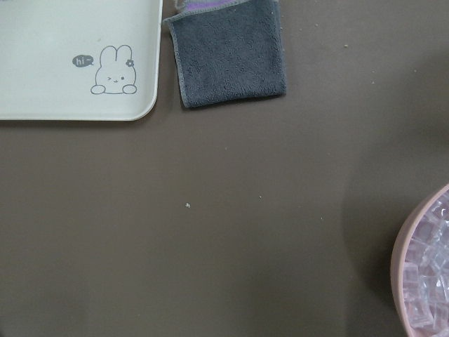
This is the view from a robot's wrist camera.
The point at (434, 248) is 2 inches above the table.
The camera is 14 inches above the table.
